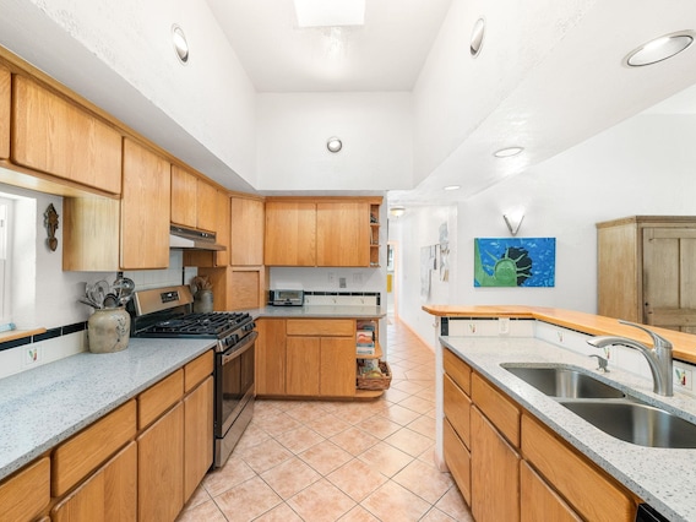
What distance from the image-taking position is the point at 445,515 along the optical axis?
1.74 m

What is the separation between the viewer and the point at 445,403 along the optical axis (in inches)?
83.0

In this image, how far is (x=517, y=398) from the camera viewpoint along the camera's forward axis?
4.07 ft

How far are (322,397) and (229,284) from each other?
151cm

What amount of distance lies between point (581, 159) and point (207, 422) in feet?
16.9

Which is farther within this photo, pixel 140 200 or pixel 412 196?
pixel 412 196

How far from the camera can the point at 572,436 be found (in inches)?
37.9

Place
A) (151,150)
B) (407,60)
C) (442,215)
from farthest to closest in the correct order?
(442,215), (407,60), (151,150)

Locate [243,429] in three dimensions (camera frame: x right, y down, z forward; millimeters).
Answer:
(-857, 1360, 2389)

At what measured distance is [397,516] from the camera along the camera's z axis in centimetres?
172

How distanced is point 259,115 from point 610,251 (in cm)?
445

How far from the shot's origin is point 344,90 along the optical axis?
10.2ft

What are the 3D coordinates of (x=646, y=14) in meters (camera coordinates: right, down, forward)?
(0.93, -0.77, 1.00)

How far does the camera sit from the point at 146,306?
6.87ft

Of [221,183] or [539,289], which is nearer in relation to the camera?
[221,183]

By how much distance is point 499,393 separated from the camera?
142 cm

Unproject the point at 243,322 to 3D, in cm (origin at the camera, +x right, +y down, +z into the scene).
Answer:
(-87, 50, 241)

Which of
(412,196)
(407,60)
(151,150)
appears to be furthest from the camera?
(412,196)

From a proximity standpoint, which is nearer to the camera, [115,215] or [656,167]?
[115,215]

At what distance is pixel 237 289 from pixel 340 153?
1.83 m

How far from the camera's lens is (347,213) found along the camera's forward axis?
341cm

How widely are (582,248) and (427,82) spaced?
10.2 feet

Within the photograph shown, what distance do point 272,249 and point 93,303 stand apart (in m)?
1.90
